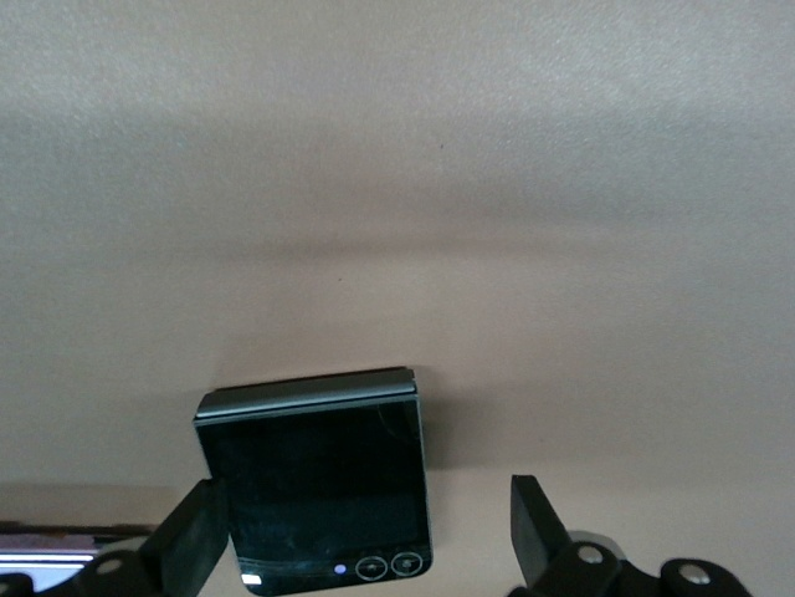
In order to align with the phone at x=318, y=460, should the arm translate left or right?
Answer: Left
